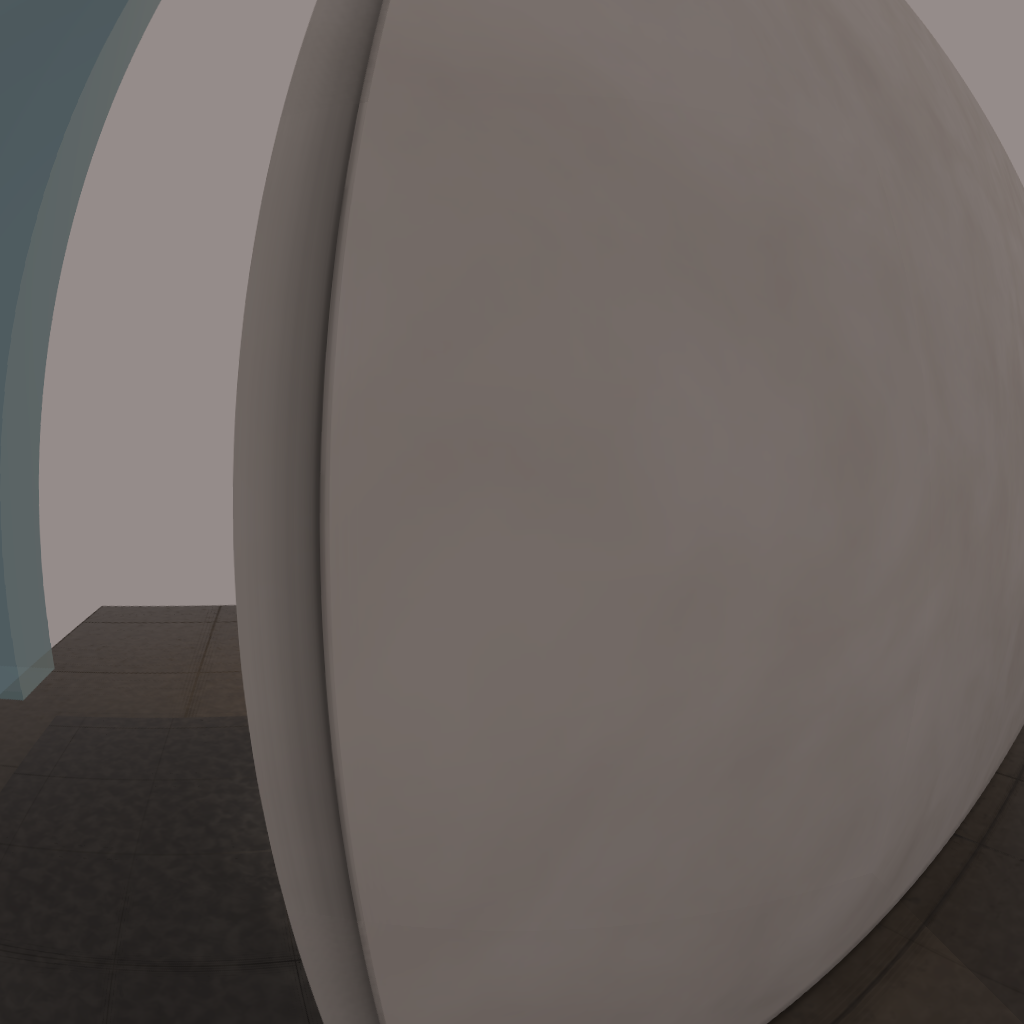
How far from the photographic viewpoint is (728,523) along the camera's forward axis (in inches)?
14.12

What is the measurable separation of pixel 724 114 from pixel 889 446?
37.9cm

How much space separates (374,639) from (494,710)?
0.270 feet

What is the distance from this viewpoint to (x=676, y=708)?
34.9 cm

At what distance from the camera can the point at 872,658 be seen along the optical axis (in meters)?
0.492

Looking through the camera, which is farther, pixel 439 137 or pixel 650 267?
pixel 650 267

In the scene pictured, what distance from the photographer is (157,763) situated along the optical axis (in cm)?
138.8

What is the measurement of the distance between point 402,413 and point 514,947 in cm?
38.2

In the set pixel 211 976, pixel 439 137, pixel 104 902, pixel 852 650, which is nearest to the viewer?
pixel 439 137

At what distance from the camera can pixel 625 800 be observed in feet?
1.104

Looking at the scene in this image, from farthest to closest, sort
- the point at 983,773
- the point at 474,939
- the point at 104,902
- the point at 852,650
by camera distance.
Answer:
1. the point at 983,773
2. the point at 104,902
3. the point at 852,650
4. the point at 474,939

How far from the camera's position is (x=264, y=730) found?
10.88 inches

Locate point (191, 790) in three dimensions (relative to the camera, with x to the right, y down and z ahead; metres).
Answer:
(-0.992, 0.862, 1.287)

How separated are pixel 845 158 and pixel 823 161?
73 millimetres

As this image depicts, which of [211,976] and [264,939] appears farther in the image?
[264,939]

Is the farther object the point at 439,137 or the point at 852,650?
the point at 852,650

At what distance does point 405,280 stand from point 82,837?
1630 millimetres

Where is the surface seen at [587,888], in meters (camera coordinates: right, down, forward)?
(0.057, 0.284, 0.330)

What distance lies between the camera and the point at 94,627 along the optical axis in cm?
266.2

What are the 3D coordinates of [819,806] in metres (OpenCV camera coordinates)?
(0.354, 0.339, 0.477)

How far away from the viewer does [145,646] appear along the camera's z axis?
2495 mm

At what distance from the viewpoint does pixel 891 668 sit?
0.523 meters

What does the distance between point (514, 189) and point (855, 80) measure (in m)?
0.716
